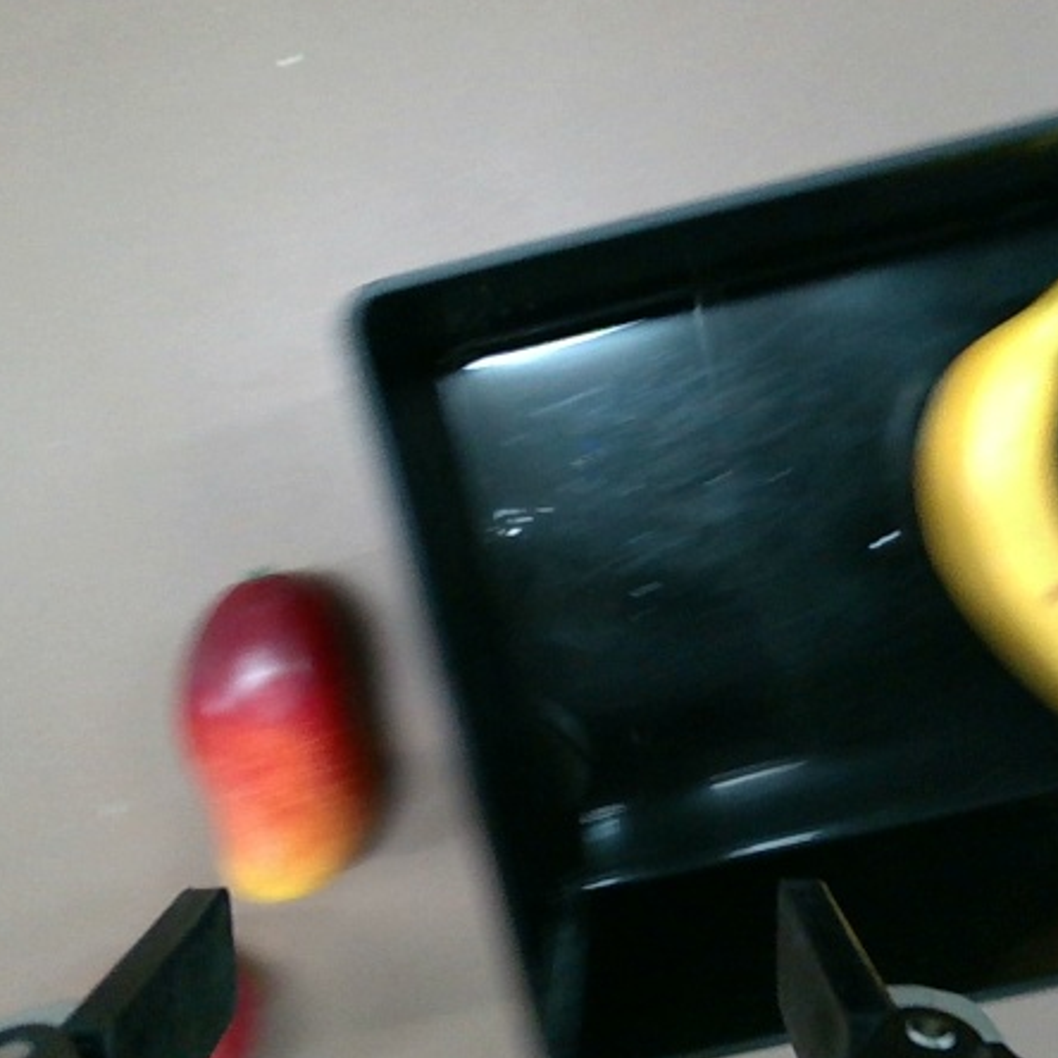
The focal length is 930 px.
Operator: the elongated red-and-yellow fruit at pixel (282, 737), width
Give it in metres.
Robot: about 0.064 m
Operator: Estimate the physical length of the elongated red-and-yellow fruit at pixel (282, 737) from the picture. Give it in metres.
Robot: about 0.114 m
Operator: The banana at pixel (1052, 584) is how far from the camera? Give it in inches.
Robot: about 12.3 in
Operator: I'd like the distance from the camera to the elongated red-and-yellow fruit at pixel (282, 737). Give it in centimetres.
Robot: about 31.0 cm
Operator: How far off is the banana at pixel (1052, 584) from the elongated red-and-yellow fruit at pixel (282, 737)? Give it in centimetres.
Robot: about 26.6 cm
